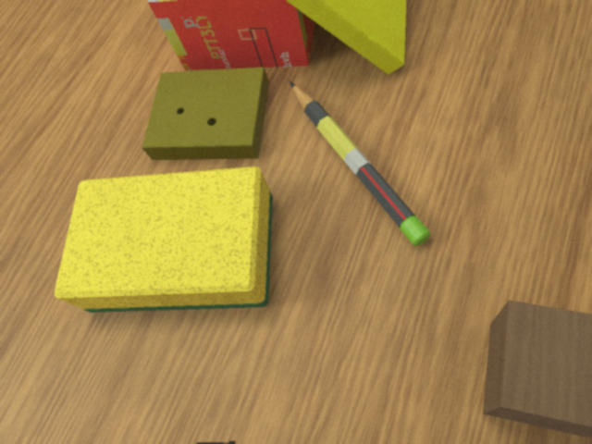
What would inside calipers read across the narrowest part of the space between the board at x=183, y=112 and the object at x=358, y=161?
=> 0.013 m
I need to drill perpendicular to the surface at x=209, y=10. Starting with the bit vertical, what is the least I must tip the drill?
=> 90°
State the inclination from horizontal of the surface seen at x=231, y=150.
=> 89°
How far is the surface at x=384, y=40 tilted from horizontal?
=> 49°
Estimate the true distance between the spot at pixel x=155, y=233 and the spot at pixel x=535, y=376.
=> 0.157 m
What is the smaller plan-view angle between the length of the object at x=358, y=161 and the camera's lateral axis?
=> 58°
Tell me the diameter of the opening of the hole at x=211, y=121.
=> 0.005 m
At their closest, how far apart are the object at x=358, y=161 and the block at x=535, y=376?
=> 0.044 m
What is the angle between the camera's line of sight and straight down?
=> 27°
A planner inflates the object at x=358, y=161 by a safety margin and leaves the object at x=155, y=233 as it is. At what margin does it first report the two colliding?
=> 0.038 m
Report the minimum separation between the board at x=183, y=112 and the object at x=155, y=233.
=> 0.021 m
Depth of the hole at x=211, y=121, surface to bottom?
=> 0.005 m
